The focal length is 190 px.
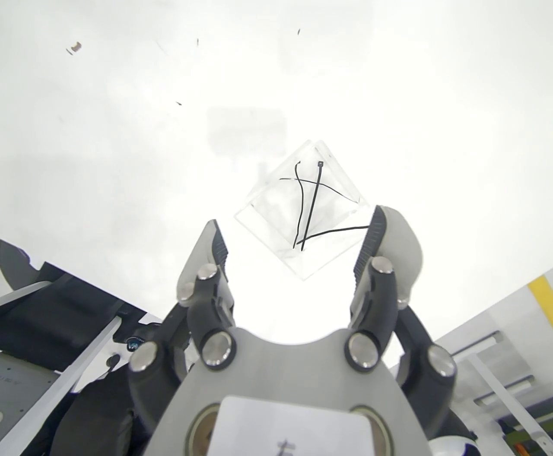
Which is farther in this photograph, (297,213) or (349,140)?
(297,213)

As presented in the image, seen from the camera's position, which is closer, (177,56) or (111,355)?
(177,56)

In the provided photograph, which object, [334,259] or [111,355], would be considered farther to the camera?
[111,355]

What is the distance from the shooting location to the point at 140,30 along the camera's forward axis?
0.143 meters

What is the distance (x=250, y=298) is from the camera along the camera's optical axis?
25.0 centimetres

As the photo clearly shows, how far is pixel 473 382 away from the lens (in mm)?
1484

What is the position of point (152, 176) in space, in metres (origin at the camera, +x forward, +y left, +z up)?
(0.185, 0.135, 0.035)

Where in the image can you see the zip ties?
[311, 202]

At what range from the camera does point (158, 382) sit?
61 mm

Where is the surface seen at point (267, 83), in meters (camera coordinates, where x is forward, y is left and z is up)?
(0.160, 0.021, 0.108)

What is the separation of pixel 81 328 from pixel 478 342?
83.53 inches

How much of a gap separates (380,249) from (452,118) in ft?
0.561

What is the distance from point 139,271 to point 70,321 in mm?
518

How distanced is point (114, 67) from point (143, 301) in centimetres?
24.6

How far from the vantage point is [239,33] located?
146 mm

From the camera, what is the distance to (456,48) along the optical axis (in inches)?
6.10

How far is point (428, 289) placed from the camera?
0.257m

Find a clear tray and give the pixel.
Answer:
[263,208]

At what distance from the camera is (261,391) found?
5.0cm
